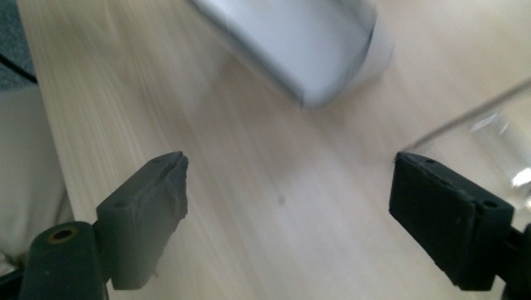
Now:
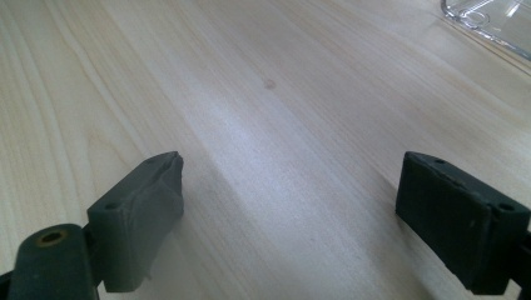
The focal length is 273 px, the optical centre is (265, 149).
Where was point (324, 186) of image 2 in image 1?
[295, 276]
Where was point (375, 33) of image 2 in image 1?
[347, 178]
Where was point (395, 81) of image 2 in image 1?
[348, 217]
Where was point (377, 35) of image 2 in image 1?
[348, 180]
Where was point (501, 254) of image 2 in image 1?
on the gripper
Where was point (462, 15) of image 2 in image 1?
hidden
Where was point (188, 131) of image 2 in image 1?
[231, 230]
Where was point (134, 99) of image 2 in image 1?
[203, 201]
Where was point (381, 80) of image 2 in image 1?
[341, 215]
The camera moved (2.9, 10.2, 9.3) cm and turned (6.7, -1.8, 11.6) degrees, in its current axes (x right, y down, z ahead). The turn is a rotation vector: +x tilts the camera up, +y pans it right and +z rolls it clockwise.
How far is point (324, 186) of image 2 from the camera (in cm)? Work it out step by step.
Match in image 1: (295, 276)
Lens distortion: small
Corrected for the turn = (295, 276) rotated by (-6.7, 1.8, -11.6) degrees = (336, 308)
Disparity in y = 308 − 186 = 122 px
Pixels from centre = 308 − 149 = 159 px
Depth = (focal length × move down − pixels from centre × move ahead) ÷ disparity = (273 × 10.2 − 159 × 9.3) ÷ 122 = (2784.6 − 1478.7) ÷ 122 = 1305.9 ÷ 122 = 10.7 cm
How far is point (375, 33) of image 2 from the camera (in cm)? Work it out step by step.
Match in image 1: (347, 178)
Lens distortion: small
Corrected for the turn = (347, 178) rotated by (-6.7, 1.8, -11.6) degrees = (365, 192)
Disparity in y = 192 − 33 = 159 px
Pixels from centre = 192 − 149 = 43 px
Depth = (focal length × move down − pixels from centre × move ahead) ÷ disparity = (273 × 10.2 − 43 × 9.3) ÷ 159 = (2784.6 − 399.9) ÷ 159 = 2384.7 ÷ 159 = 15.0 cm
